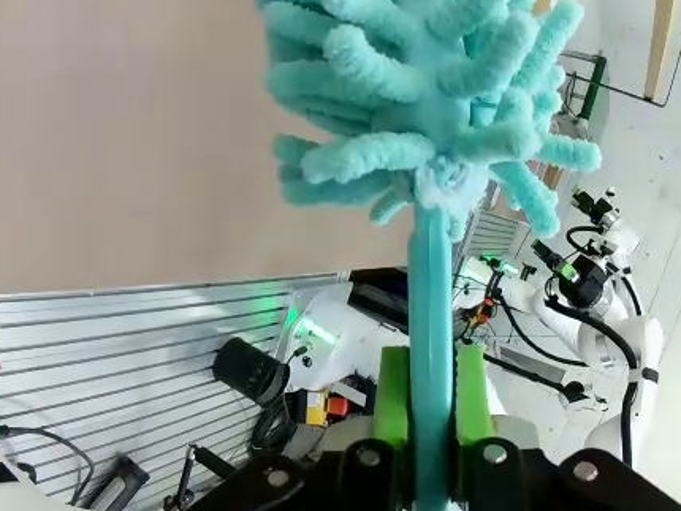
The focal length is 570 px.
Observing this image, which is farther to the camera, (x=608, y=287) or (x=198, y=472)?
(x=608, y=287)

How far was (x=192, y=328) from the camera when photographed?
0.841 m

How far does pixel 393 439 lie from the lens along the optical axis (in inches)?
4.67

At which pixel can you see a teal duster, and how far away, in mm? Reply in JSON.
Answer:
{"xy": [404, 18], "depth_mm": 123}

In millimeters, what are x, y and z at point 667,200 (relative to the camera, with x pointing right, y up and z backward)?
(2063, 333, -3214)

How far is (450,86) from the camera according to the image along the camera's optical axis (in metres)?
0.125

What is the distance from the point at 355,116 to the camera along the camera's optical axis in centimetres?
13.5

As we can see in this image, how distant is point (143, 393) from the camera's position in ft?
2.588

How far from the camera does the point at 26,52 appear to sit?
320 millimetres

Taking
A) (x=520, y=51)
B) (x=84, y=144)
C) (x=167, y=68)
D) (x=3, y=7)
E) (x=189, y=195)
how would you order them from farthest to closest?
(x=189, y=195)
(x=167, y=68)
(x=84, y=144)
(x=3, y=7)
(x=520, y=51)

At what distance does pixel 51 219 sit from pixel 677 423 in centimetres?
380.4

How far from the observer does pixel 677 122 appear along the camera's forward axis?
3.152m

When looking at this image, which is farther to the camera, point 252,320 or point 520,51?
point 252,320

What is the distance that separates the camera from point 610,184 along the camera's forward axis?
340.7cm

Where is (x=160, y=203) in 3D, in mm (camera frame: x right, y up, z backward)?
(-158, 45, -487)

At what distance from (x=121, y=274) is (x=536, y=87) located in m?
0.422

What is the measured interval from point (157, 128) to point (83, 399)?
416 mm

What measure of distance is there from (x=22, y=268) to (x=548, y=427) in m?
3.786
